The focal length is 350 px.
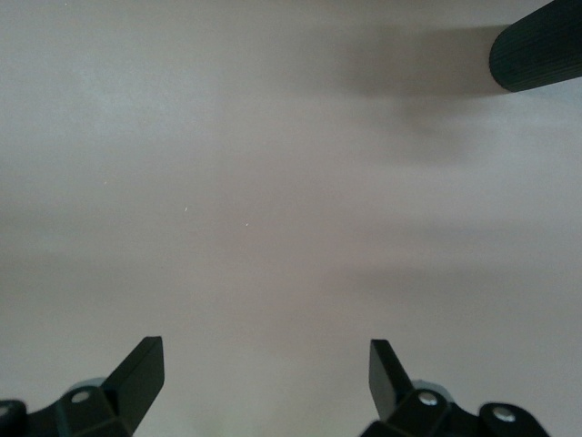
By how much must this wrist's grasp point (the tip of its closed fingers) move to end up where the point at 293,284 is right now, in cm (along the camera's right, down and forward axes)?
(1.1, 4.7, 41.8)

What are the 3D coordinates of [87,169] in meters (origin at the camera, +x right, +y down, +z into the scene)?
(-0.319, -0.078, 0.541)

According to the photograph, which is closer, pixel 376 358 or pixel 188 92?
pixel 376 358

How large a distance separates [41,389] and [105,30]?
0.609 m

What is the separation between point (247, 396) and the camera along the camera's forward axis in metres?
0.624

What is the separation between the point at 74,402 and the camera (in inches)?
4.03

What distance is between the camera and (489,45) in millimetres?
510

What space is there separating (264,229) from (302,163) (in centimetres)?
12.1

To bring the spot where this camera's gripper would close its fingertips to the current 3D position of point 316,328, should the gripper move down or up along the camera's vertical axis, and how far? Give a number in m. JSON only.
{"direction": "down", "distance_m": 0.124}

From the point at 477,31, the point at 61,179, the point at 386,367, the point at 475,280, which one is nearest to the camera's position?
the point at 386,367

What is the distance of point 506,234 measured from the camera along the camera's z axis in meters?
0.567

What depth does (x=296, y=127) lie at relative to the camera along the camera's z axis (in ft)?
1.746

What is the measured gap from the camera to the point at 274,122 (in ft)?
1.738

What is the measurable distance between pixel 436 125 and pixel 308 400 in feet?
1.681

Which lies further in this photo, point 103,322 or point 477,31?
point 103,322

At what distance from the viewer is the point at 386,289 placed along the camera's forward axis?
1.920 ft

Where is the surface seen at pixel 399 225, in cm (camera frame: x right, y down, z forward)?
(17.0, 0.9, 56.4)

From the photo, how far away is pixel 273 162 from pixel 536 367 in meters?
0.582

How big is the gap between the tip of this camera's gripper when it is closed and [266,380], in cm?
50.6

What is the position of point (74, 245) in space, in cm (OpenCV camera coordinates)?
(-35.5, 4.1, 56.5)

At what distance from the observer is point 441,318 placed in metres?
0.596

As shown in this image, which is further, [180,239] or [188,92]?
[180,239]

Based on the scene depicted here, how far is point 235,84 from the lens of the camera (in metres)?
0.518

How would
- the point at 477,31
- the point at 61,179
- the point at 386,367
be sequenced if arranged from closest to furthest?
the point at 386,367, the point at 477,31, the point at 61,179

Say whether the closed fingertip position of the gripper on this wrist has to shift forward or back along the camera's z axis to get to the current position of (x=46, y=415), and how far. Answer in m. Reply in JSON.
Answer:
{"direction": "back", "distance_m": 0.059}

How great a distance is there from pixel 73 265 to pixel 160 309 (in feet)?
0.520

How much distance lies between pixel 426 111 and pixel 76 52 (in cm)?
52.3
